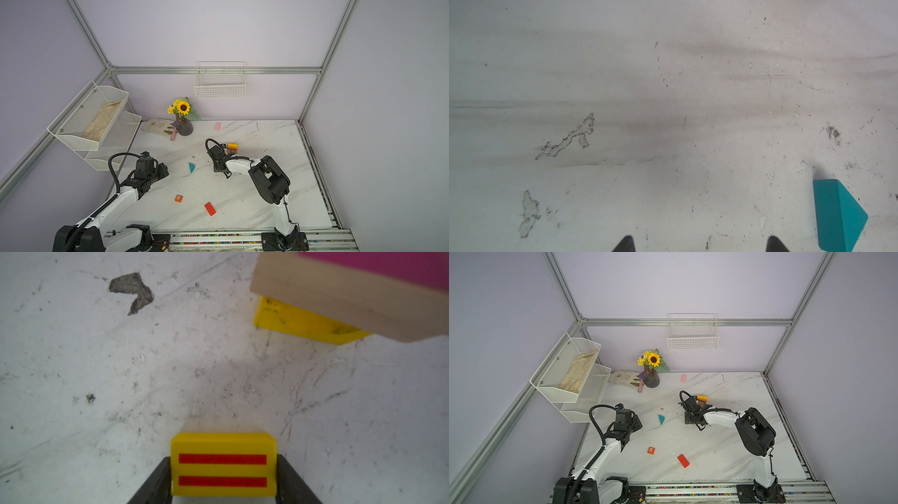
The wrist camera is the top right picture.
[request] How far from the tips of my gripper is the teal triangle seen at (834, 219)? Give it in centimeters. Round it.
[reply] 15 cm.
